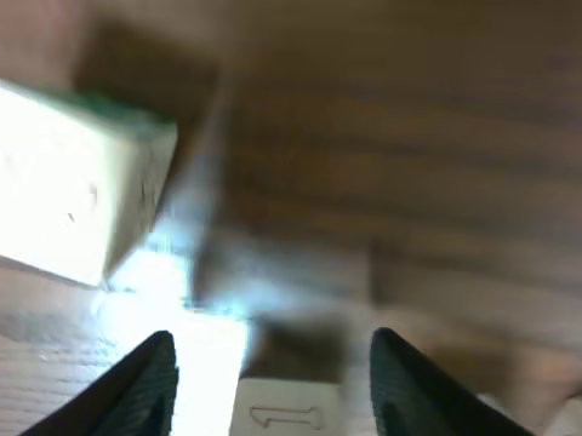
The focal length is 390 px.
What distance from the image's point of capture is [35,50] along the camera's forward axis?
0.296 ft

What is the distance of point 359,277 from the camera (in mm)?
107

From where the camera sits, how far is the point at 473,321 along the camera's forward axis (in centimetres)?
11.1

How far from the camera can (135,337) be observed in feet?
0.36

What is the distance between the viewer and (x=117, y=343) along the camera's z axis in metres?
0.11

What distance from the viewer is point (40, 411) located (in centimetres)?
11.7

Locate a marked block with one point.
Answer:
[290, 420]

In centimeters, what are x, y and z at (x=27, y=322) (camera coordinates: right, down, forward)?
(-7.7, 3.1, 10.9)

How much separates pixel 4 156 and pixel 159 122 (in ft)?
0.11

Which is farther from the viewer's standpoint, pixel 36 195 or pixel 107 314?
pixel 107 314

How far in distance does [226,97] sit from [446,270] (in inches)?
2.86

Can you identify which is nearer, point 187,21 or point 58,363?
point 187,21

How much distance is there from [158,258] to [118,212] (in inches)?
1.43

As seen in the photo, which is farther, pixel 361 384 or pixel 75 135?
pixel 361 384

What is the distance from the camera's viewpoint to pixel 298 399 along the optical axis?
113 mm

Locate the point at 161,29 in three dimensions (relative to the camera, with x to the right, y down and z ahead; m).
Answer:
(-0.030, -0.044, 0.090)

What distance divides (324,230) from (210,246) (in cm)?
3.0

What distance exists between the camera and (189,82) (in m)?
0.09
